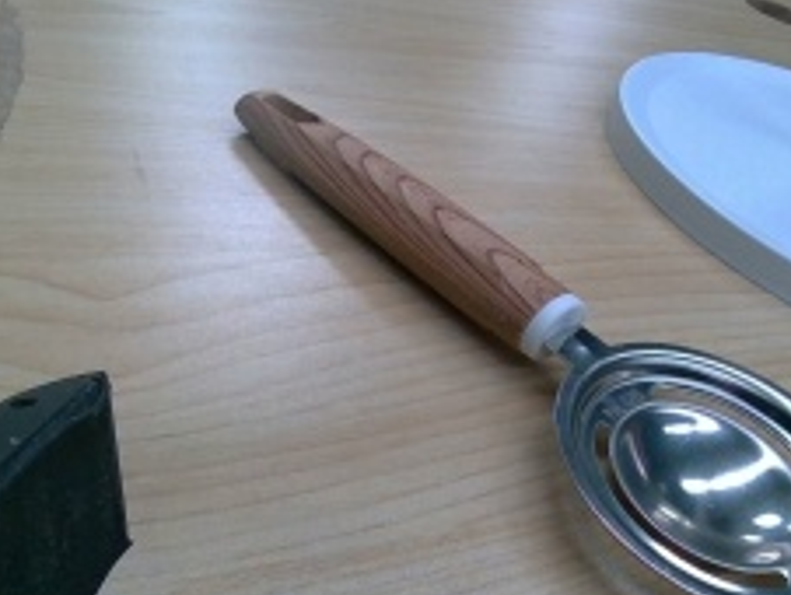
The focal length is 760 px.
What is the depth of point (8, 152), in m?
0.196
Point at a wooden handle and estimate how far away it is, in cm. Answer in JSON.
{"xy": [463, 260], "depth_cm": 18.1}
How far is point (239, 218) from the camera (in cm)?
19.9
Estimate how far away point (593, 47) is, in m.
0.360
